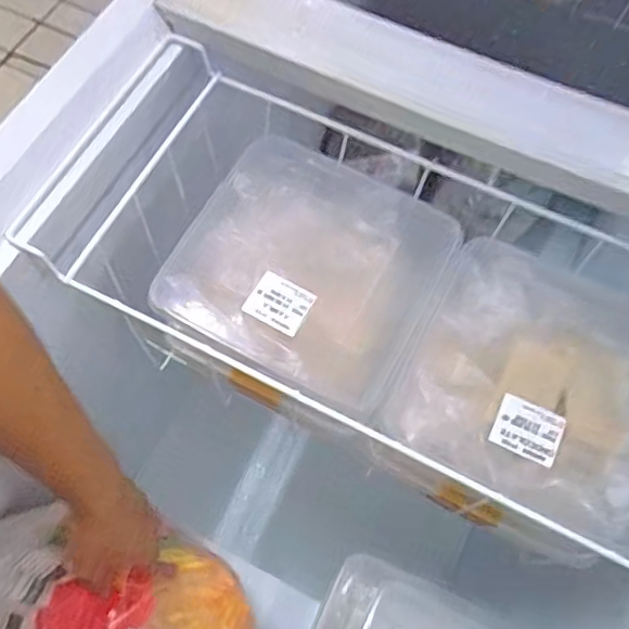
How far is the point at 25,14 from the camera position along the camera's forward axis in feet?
5.29

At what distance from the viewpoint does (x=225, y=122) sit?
0.56 meters

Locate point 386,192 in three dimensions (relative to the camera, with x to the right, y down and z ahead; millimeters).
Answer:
(59, -101, 550)

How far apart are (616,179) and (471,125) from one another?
0.365ft

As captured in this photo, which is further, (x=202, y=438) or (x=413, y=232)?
(x=202, y=438)

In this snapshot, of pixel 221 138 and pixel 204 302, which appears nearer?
pixel 204 302

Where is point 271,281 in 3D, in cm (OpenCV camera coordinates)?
(-3.5, -2.6, 50.5)

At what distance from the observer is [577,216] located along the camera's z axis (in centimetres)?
51.5

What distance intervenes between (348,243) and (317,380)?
0.399ft

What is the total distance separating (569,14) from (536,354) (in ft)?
1.98

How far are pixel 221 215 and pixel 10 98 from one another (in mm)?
1367

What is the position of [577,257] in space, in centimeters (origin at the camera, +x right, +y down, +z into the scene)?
(20.6, -4.3, 53.0)

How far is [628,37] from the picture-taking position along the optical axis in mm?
887

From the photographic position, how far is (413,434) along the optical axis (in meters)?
0.46

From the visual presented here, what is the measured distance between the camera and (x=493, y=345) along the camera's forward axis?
1.599 ft

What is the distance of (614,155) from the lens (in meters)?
0.49

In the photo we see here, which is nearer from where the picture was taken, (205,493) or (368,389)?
(368,389)

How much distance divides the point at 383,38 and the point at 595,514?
39.2 centimetres

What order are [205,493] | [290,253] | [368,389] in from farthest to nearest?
1. [205,493]
2. [290,253]
3. [368,389]

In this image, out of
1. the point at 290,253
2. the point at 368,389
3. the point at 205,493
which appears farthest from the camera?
the point at 205,493

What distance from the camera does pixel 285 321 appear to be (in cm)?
48.9

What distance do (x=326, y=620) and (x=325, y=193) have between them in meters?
0.39

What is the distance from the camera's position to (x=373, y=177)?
0.56 m
